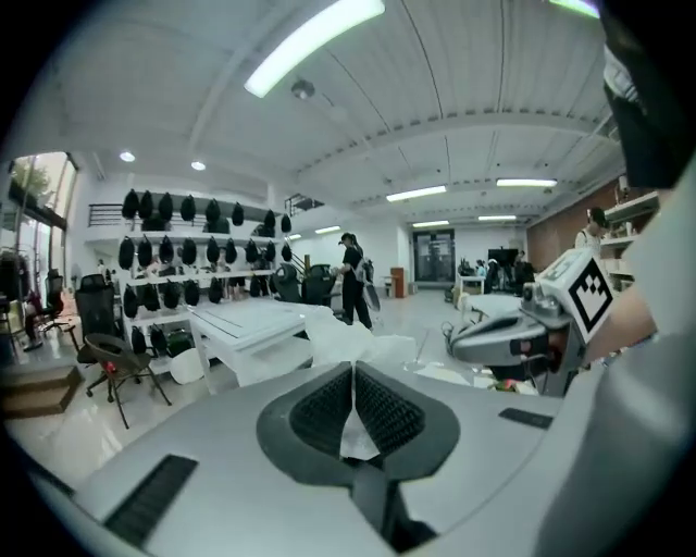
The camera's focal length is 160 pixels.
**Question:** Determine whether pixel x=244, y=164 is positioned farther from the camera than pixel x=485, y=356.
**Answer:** Yes

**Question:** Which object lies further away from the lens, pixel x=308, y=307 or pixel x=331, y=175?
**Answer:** Pixel x=331, y=175

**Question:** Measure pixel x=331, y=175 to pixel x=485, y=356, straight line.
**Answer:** Around 3.63 m

